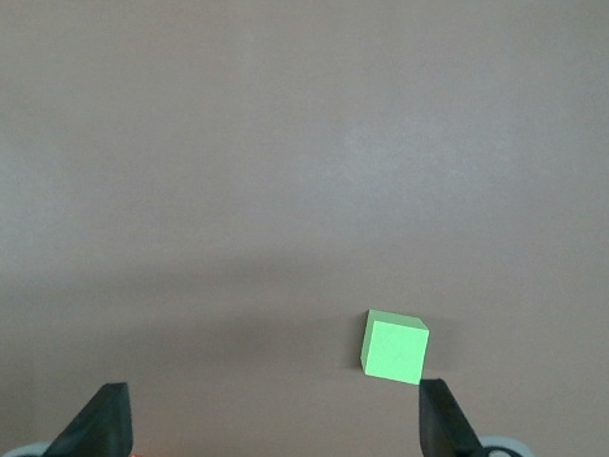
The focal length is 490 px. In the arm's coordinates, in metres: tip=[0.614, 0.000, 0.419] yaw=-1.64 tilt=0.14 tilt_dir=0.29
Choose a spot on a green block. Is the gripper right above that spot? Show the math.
Green block: at (395, 345)
Going straight down, the gripper lands at: (314, 263)
Offset right in the picture ≈ 0.087 m
Offset up in the picture ≈ -0.084 m
Picture right, in the arm's axes = (cos(yaw), sin(yaw)) = (cos(-1.64), sin(-1.64)) = (-0.069, -0.998)
Picture up, in the arm's axes = (-sin(yaw), cos(yaw)) = (0.998, -0.069)
Move = offset right × picture right + offset up × picture up = 0.087 × (-0.069, -0.998) + (-0.084) × (0.998, -0.069) = (-0.090, -0.081) m
Target = tip + move = (0.614, 0.000) + (-0.090, -0.081) = (0.524, -0.081) m
Distance to move = √((-0.090)² + (-0.081)²) = 0.121 m
Lined up (within 0.02 m)? 0.121 ≥ 0.02, so no
